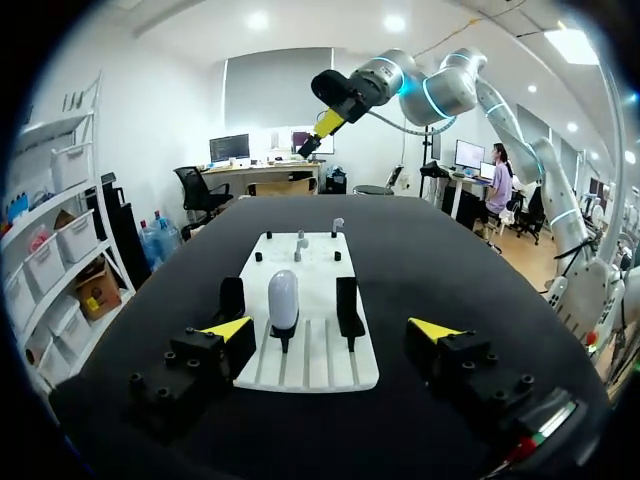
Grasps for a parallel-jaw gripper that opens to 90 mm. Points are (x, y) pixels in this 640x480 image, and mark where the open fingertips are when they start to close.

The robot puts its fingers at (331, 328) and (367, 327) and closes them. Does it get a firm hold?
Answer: Yes

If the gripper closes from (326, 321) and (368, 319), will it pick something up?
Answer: Yes

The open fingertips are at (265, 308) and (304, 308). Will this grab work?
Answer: Yes

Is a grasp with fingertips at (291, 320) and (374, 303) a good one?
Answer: No

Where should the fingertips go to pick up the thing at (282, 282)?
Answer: [[260, 309], [308, 312]]

